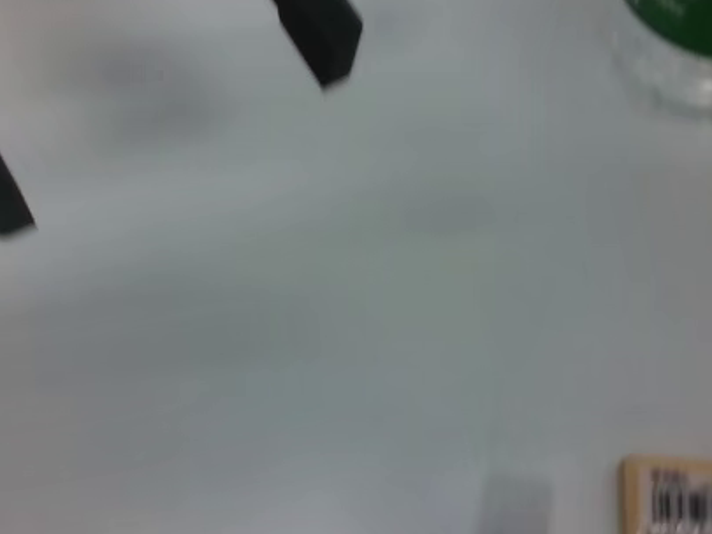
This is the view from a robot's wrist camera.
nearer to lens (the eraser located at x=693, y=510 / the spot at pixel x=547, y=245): the eraser located at x=693, y=510
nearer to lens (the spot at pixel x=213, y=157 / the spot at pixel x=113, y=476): the spot at pixel x=113, y=476
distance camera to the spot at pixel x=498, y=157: 281 millimetres
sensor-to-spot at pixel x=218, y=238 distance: 275 millimetres
